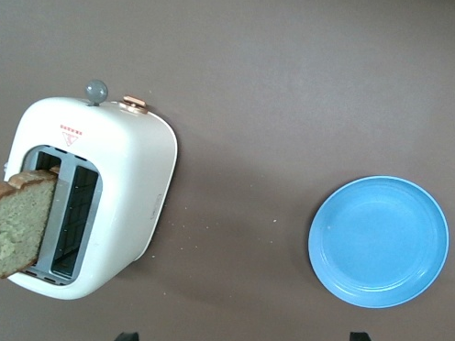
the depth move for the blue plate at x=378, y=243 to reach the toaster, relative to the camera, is closer
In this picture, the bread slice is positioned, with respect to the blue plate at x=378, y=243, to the left.
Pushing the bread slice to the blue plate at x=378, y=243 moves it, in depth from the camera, farther
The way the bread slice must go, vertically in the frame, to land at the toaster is up.
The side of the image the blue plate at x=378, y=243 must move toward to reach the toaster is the left.
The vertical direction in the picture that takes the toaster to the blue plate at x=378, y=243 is down.
